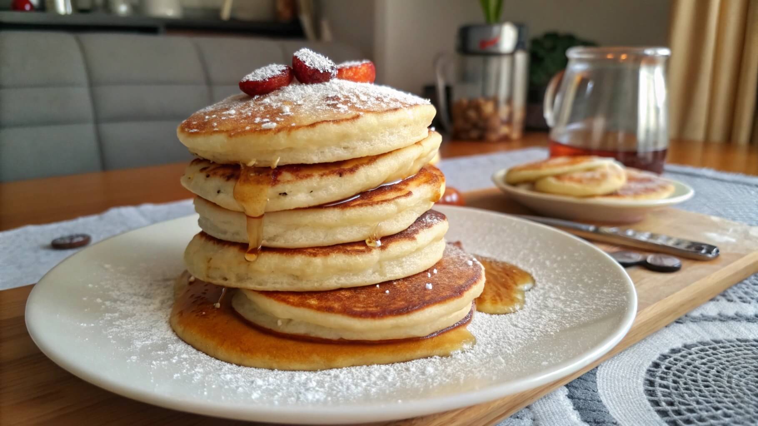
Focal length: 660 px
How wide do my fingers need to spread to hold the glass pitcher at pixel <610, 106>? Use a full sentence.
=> The true width of the glass pitcher at pixel <610, 106> is 0.114 metres.
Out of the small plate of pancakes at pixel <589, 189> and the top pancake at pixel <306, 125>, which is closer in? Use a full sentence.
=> Between the small plate of pancakes at pixel <589, 189> and the top pancake at pixel <306, 125>, the one that comes first in depth is the top pancake.
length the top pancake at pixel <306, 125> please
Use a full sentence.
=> Measured along its longest side, the top pancake at pixel <306, 125> is about 0.125 metres.
